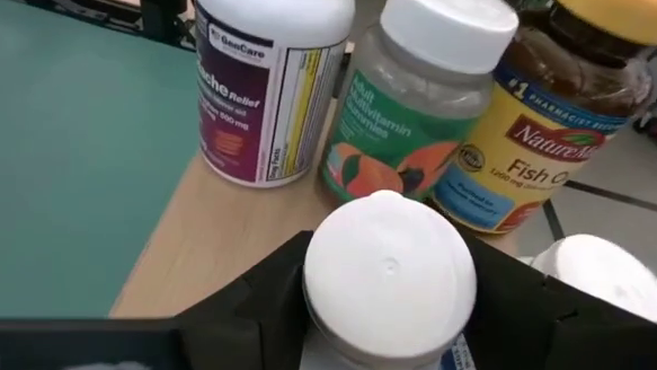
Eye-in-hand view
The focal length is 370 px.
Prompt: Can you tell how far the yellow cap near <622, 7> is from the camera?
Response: approximately 12.5 centimetres

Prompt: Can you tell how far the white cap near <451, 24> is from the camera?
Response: approximately 12.3 centimetres

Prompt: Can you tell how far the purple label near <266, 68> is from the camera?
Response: approximately 14.0 centimetres

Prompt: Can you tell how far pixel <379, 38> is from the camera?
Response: approximately 13.9 centimetres

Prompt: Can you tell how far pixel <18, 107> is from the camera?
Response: approximately 37.7 centimetres

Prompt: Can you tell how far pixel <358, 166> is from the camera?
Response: approximately 16.6 centimetres

